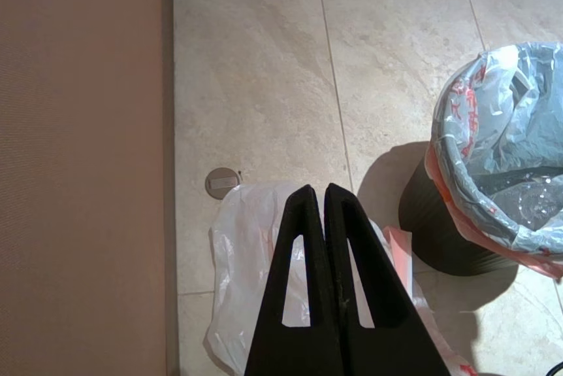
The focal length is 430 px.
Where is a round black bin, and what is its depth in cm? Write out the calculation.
Pixel: (454, 255)
Edge pixels: (403, 190), (479, 273)
Apparent size = √((479 - 403)² + (273 - 190)²) = 113 px
Physical size ≈ 17.5 cm
Depth = focal length · physical size / apparent size = 430 · 17.5 / 113 = 66.6 cm
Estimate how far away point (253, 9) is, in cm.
89.7
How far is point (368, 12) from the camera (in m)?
0.908
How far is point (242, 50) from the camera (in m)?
0.852
